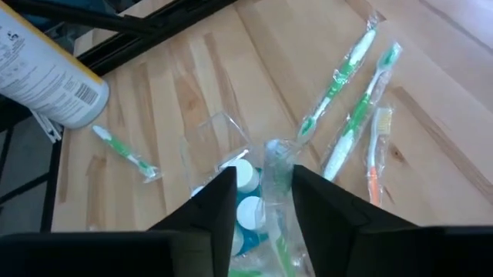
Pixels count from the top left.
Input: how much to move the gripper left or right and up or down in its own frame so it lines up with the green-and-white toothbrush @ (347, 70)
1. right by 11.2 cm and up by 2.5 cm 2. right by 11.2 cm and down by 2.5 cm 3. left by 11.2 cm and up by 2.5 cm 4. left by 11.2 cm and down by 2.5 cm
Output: 1.
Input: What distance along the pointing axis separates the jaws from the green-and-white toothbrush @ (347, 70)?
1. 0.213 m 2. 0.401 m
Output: 1.
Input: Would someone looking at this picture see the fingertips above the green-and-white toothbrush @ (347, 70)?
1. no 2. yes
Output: 1.
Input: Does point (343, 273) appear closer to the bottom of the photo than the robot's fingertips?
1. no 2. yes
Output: 2.
